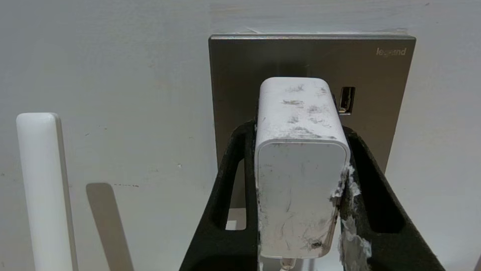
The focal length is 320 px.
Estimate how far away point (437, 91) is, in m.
0.15
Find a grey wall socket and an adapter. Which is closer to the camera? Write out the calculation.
Grey wall socket: pixel (376, 89), depth ≈ 13.4 cm
Adapter: pixel (298, 163), depth ≈ 9.4 cm
Comparison: 9.4 < 13.4
Closer: adapter
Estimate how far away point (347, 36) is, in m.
0.12
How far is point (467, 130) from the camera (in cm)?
15.8
